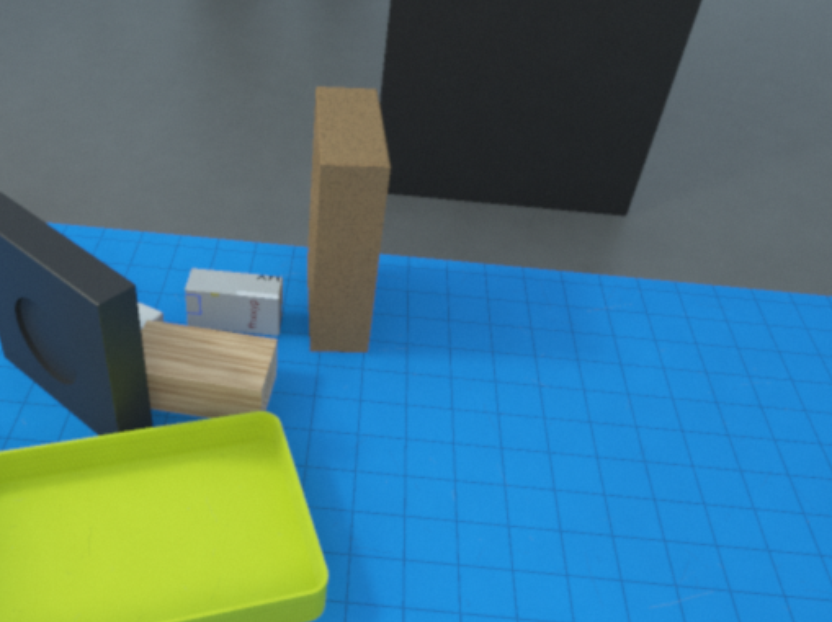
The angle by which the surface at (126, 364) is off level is 90 deg.
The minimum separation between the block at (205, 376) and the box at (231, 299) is 3 cm.
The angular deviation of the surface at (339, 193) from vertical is 0 deg.
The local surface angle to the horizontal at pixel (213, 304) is 90 deg.
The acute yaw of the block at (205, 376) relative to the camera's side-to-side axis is 5 deg.
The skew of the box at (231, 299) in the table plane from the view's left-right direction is 0 deg.
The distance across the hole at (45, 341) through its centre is 5 cm.
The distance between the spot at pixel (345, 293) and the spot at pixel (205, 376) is 9 cm.
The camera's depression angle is 39 deg.
